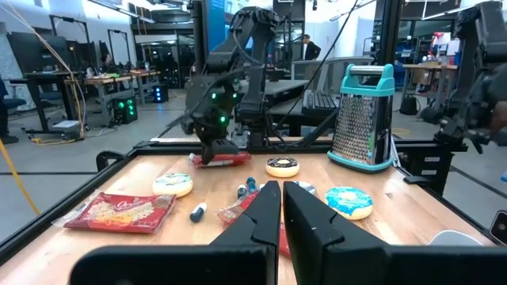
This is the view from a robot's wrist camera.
Q: In the frame, is the red snack packet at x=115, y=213 to the right or to the left of the teal grater?
A: left
Q: As seen in the frame, should the teal grater be carried up or down to reach the red snack packet?
A: down
